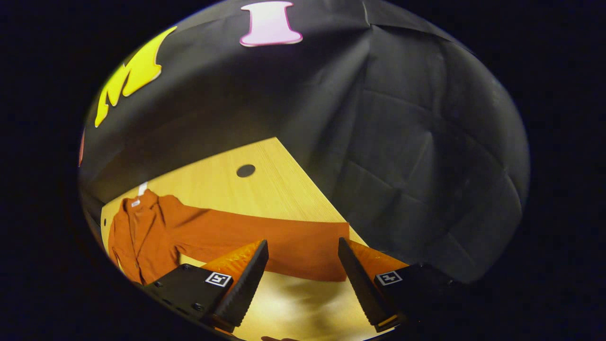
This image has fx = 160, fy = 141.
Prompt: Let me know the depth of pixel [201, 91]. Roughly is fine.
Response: 279 millimeters

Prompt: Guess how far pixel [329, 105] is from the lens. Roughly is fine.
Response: 545 millimeters

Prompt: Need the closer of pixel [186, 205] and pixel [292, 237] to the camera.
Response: Pixel [292, 237]

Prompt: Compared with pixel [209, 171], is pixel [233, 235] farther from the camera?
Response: No

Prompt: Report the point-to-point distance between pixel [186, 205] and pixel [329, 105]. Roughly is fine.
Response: 620 millimeters

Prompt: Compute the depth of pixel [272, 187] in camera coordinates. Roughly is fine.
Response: 349 millimeters

